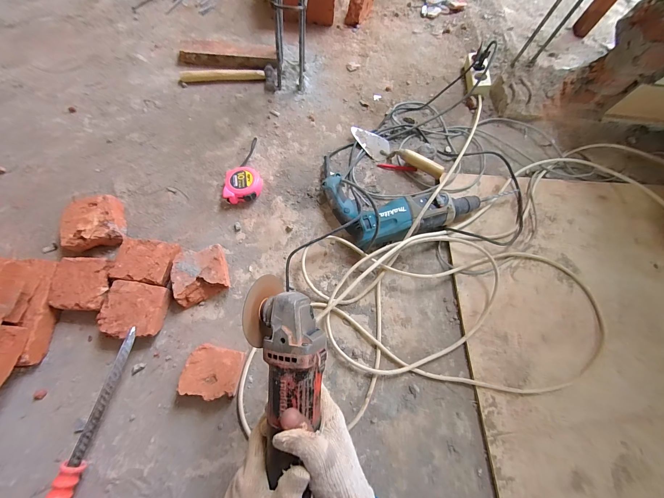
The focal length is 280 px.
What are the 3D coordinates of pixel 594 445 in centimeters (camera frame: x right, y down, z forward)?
(52.4, 39.2, 56.0)

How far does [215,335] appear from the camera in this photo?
589mm

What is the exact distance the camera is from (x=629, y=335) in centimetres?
64.3

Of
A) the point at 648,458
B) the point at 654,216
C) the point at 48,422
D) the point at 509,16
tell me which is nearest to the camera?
the point at 48,422

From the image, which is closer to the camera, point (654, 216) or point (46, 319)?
point (46, 319)

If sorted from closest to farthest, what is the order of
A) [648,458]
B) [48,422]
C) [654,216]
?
[48,422] → [648,458] → [654,216]

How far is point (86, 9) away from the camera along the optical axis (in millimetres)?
794

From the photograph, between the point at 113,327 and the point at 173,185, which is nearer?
the point at 113,327

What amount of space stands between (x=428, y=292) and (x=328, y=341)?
264 mm

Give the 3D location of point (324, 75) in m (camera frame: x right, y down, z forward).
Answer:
(-0.022, -0.520, 0.842)

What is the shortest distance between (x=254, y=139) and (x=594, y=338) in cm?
95.3

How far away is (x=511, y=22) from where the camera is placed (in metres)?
0.917

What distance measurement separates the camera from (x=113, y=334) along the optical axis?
522 mm

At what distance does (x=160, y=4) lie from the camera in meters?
0.830

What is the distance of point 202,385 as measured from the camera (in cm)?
51.0

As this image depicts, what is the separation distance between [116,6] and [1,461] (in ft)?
3.655

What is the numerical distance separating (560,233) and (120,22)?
133.5 centimetres

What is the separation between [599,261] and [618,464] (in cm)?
42.4

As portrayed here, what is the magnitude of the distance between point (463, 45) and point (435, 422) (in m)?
1.095

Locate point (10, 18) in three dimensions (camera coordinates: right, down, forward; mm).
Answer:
(-856, -613, 747)

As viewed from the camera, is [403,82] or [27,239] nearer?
[27,239]

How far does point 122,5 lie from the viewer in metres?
0.815

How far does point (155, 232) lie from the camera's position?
2.115 feet
